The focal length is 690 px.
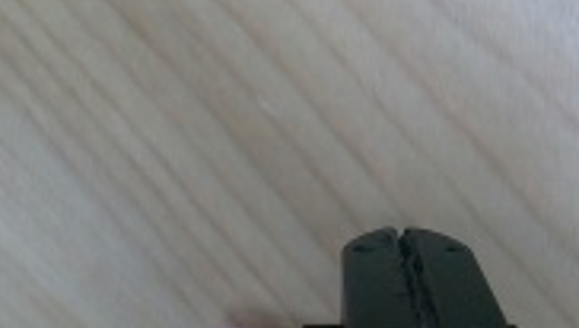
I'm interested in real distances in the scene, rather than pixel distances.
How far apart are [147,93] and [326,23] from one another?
0.109 ft

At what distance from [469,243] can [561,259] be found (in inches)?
0.58

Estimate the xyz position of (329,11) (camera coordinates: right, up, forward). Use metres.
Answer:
(0.007, 0.025, 0.117)

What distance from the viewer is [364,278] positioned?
0.08 m

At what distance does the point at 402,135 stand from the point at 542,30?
0.088ft

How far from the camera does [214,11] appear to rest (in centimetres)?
12.2

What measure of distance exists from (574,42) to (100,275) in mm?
90

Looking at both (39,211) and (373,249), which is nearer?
(373,249)

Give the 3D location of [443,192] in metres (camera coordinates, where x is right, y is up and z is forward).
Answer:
(0.025, -0.005, 0.111)

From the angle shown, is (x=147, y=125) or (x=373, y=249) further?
(x=147, y=125)

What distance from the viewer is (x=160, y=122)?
4.89 inches

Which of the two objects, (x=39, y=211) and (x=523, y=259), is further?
(x=39, y=211)

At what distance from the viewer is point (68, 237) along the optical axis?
0.422 feet

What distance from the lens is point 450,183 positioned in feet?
0.36

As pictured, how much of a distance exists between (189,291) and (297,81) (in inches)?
1.62

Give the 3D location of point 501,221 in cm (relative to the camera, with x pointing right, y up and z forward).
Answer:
(3.4, -0.9, 10.9)

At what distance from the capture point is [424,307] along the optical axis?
0.08 m

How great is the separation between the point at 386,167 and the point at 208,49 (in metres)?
0.04

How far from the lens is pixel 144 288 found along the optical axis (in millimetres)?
125

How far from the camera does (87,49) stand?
0.420ft

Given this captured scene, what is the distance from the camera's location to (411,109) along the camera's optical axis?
113 mm
